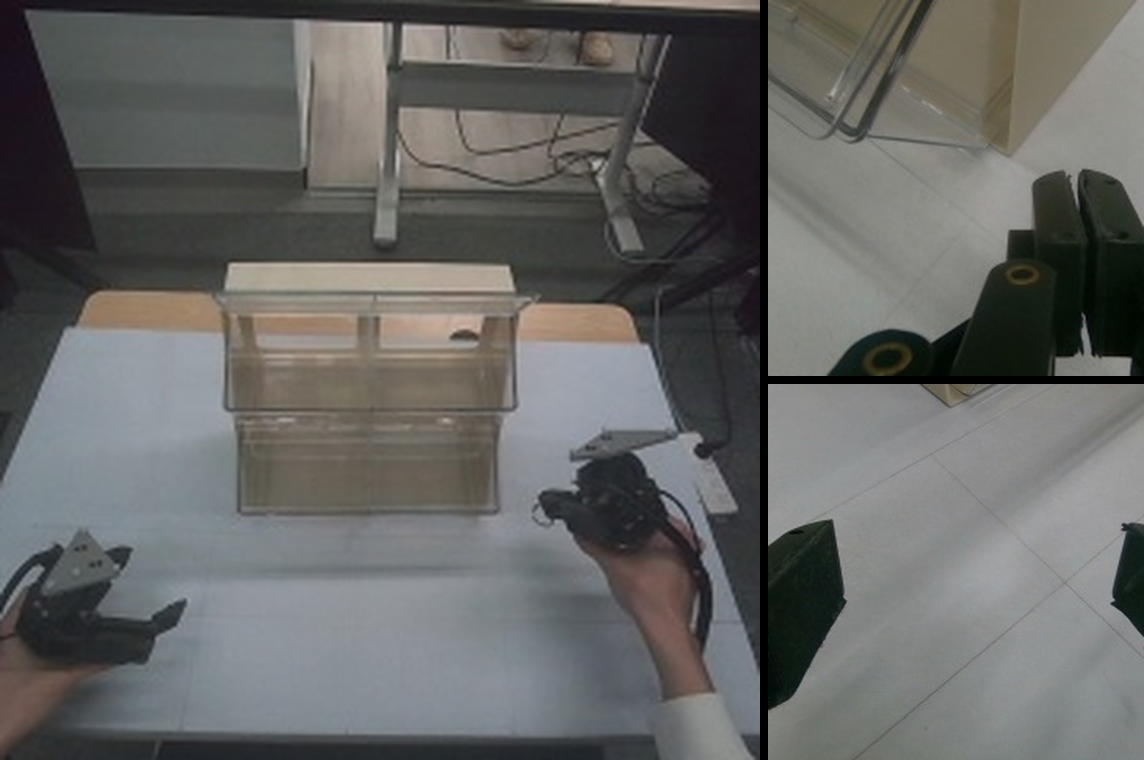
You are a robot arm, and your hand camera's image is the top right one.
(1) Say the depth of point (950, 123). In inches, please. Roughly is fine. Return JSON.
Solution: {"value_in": 8}
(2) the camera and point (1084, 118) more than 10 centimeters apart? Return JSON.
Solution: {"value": true}
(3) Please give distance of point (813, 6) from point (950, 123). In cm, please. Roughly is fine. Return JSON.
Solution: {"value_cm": 11}
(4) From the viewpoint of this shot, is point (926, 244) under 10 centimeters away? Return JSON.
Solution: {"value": false}
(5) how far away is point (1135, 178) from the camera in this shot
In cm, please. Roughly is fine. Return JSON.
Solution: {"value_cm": 17}
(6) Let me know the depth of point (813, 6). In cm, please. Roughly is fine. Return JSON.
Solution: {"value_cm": 24}
